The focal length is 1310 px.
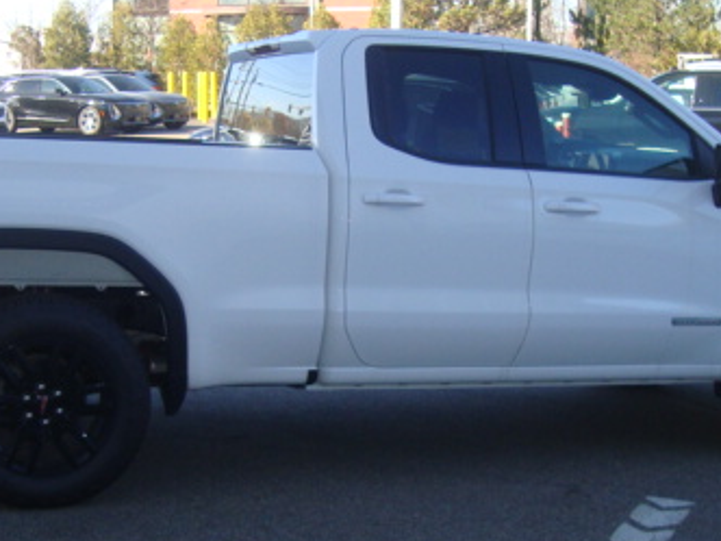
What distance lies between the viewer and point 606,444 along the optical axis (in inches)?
268

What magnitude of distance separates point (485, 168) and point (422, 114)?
366mm

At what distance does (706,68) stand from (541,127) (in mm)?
12447

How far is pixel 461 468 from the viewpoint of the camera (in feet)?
20.6

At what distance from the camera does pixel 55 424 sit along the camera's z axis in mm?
5286

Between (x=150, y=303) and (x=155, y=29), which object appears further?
(x=155, y=29)

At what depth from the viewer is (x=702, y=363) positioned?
6.25 m

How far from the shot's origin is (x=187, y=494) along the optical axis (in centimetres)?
571

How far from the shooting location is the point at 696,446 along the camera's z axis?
683 centimetres

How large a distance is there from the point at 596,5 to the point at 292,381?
139ft

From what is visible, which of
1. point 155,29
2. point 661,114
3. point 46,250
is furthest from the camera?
point 155,29

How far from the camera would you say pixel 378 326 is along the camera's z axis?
558 cm

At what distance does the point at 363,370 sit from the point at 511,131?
1.27 metres

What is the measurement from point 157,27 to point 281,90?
233 feet

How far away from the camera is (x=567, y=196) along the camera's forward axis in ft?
19.2

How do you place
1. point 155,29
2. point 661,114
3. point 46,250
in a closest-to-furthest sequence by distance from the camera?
point 46,250 < point 661,114 < point 155,29

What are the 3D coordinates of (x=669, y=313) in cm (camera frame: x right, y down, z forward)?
(143, 20, 609)

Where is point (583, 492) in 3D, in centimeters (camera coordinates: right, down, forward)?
(101, 100, 593)

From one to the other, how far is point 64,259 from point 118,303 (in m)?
0.40

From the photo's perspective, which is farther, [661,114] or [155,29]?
[155,29]

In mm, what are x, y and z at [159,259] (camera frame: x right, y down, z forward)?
(-809, -44, 5243)

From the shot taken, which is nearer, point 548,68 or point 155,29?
point 548,68

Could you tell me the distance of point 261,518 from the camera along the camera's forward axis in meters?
5.42
